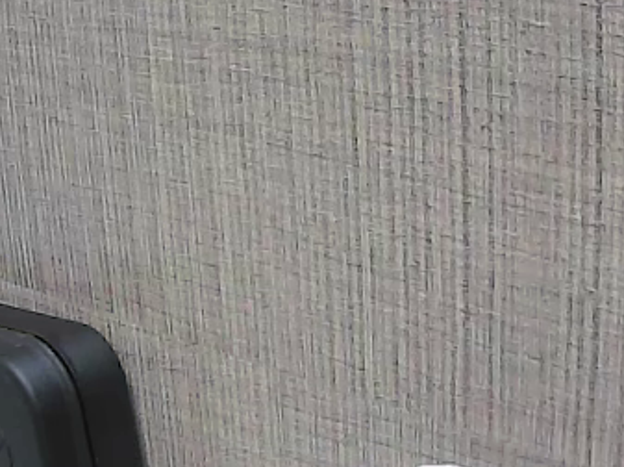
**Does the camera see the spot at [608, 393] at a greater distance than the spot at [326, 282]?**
no

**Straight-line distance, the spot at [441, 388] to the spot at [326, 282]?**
0.8 inches

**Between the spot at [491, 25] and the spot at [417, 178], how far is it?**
0.9 inches

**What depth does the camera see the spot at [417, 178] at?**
5.0 inches

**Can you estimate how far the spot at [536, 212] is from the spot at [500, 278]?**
0.4 inches

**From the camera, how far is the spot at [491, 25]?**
4.5 inches

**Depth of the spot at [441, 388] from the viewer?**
5.2 inches

